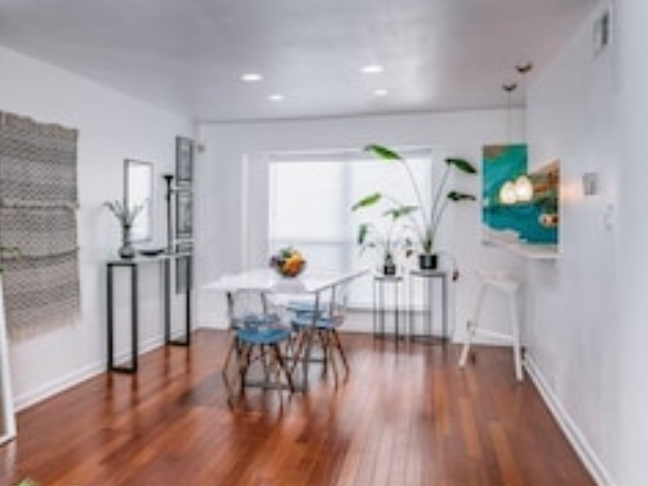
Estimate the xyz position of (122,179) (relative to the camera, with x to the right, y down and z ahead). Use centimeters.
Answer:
(-184, -57, 527)

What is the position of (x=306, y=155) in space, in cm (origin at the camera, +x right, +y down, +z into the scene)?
(-30, -102, 711)

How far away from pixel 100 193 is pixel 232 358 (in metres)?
1.92

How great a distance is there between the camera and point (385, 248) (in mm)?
7046

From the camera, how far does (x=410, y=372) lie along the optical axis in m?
5.49

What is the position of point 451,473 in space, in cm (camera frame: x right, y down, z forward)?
(59, 117, 345)

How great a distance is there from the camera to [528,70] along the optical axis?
15.9 ft

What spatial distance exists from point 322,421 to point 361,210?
3.36m

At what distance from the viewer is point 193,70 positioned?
4.45 meters

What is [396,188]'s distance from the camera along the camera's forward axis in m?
7.01

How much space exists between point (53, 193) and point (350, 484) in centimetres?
271

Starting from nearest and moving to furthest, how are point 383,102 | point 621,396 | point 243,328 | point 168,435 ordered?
point 621,396
point 168,435
point 243,328
point 383,102

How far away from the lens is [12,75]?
3740mm

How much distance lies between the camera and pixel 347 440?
3.83 metres

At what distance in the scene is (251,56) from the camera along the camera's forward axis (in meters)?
4.10

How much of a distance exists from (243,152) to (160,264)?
181 centimetres

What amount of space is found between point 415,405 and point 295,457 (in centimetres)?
132

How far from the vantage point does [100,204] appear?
4915 millimetres

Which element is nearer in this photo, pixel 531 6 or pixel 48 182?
pixel 531 6

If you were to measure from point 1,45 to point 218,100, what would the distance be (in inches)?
92.0

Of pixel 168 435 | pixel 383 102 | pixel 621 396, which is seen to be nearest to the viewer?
pixel 621 396

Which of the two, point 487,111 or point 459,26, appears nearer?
point 459,26

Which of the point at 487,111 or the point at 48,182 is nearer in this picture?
the point at 48,182
